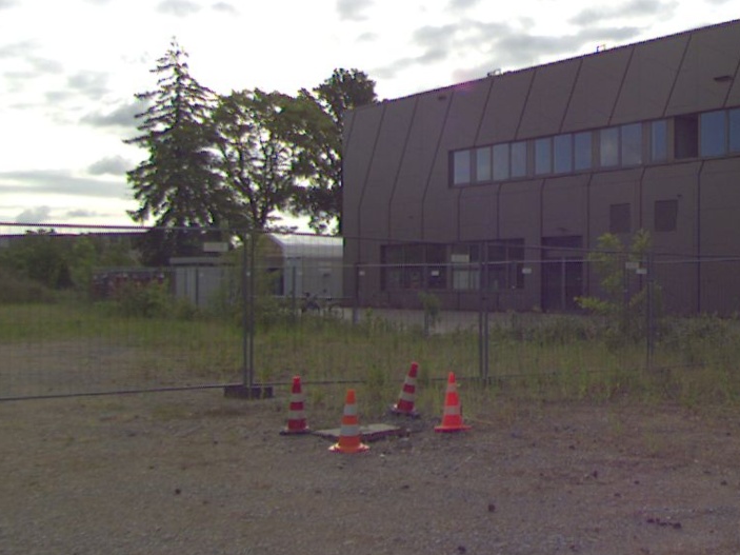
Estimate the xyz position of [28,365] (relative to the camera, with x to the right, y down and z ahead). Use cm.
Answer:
(-540, 137, 1767)

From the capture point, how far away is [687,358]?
57.7ft

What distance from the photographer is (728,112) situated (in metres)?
34.7

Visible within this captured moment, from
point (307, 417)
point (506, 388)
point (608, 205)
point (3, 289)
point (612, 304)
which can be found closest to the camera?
point (307, 417)

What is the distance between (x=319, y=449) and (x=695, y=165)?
29.7 metres

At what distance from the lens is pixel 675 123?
120 feet

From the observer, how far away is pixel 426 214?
48760mm

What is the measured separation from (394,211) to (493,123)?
818cm

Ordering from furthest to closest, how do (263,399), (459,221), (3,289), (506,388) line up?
(3,289) → (459,221) → (506,388) → (263,399)

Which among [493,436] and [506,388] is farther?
[506,388]

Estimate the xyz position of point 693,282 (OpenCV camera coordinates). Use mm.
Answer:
(11397, 163, 35672)

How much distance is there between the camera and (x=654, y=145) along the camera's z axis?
37.9m

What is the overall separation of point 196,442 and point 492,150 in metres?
39.0

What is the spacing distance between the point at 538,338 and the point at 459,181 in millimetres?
27254

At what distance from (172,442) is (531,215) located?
34519mm

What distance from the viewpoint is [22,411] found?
11.7 meters

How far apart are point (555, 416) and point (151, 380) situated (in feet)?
21.5

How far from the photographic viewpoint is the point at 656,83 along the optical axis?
37120mm

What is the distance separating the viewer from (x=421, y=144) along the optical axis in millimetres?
49159

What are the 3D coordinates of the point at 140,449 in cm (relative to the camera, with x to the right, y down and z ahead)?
(-190, 139, 912)

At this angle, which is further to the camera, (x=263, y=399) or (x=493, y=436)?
(x=263, y=399)

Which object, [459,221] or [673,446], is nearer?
[673,446]

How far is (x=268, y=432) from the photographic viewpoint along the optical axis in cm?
991
